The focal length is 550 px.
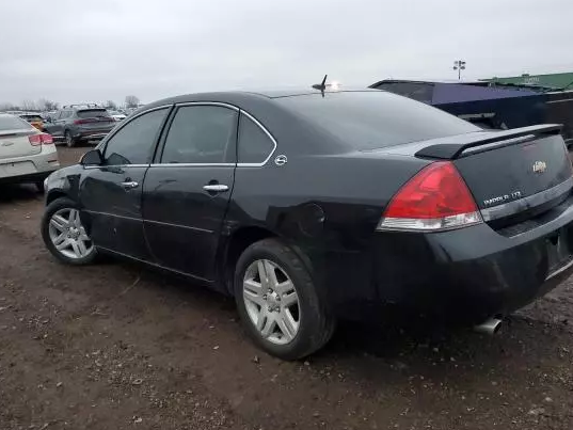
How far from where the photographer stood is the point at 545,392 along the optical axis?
8.77 feet

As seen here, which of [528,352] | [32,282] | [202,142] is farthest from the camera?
[32,282]

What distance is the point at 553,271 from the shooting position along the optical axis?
2.68 metres

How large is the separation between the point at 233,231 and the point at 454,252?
4.39 ft

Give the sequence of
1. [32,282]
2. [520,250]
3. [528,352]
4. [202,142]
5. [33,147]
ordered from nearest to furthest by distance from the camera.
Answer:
[520,250] → [528,352] → [202,142] → [32,282] → [33,147]

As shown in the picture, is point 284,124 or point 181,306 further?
point 181,306

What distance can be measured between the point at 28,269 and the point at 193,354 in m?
2.62

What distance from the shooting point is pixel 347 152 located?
2.79m

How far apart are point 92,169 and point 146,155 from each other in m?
0.85

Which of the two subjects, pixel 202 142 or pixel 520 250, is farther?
pixel 202 142

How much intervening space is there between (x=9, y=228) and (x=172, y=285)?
11.8 ft

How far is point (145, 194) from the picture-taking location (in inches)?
152

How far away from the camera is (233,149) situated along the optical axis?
3.34 metres

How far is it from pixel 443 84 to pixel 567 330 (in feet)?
19.4

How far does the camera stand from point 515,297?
248 cm

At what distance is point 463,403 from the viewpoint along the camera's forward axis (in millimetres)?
2625

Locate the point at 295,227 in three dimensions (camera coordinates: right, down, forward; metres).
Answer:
(0.04, 0.07, 2.83)

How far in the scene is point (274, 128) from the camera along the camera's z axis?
10.2 feet

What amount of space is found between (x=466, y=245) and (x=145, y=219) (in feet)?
7.66

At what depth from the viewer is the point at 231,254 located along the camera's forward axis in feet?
10.9

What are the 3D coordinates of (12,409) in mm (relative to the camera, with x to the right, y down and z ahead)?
(-1401, 992, 2806)

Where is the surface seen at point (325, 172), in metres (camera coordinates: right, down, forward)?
(0.20, -0.21, 2.74)

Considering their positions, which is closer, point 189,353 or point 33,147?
point 189,353
